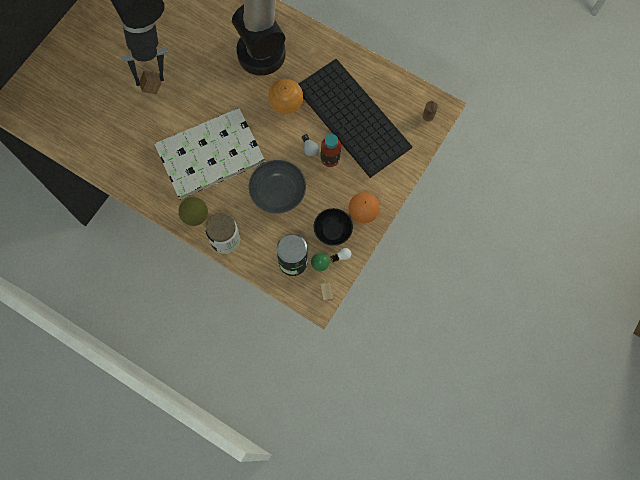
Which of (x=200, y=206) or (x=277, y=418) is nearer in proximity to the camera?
(x=200, y=206)

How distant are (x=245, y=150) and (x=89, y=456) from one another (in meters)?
1.265

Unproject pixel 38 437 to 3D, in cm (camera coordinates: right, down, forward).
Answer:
(-93.1, 65.3, 236.0)

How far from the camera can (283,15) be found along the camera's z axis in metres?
1.836

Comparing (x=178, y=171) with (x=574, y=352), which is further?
(x=574, y=352)

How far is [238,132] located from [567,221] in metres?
1.424

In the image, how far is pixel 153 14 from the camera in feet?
4.801

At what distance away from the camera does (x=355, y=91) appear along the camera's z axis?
5.771 ft

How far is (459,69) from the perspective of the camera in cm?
278.1

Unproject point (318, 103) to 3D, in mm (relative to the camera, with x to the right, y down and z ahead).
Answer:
(-4, -334, 1745)

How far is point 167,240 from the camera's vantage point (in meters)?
2.563

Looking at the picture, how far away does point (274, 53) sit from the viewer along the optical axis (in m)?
1.726

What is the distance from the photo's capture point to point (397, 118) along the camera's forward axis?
1755 millimetres

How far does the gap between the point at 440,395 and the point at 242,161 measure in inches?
46.20

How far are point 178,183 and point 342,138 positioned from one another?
0.405 meters

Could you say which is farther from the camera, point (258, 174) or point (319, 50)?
point (319, 50)

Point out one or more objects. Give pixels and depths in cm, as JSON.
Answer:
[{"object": "bowl", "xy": [333, 227], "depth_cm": 166.6}, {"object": "can", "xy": [292, 254], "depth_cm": 152.3}]

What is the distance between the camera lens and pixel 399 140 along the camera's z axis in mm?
1719
